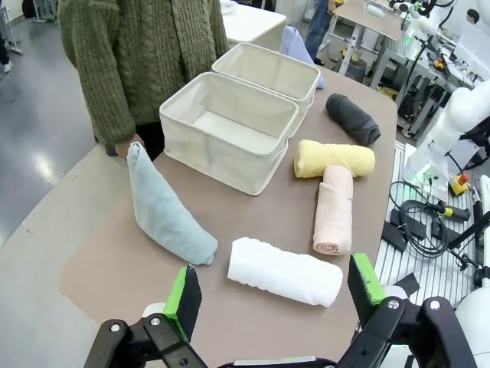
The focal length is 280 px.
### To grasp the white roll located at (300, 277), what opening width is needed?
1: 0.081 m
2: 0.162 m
1

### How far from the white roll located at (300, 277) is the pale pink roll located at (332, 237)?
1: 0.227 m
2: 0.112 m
2

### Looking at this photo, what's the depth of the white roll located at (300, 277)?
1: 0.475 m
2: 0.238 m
1

